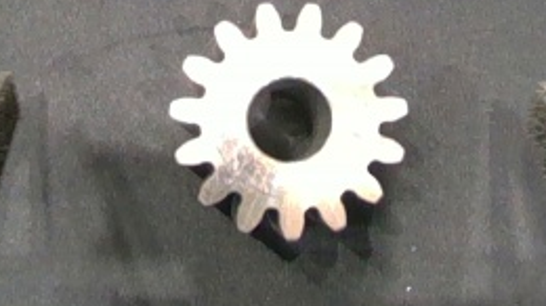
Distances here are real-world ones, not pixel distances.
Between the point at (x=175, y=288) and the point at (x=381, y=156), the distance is 0.053 metres.
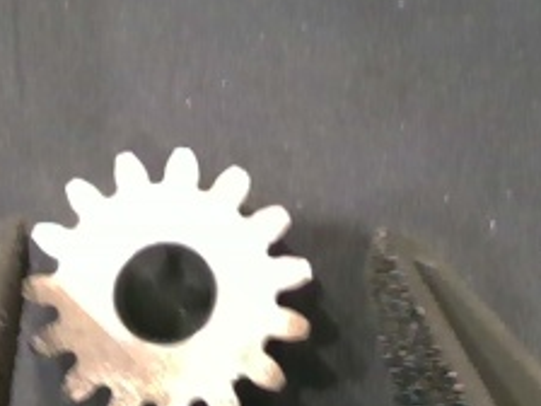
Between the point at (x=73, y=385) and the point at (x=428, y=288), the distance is 0.052 metres.
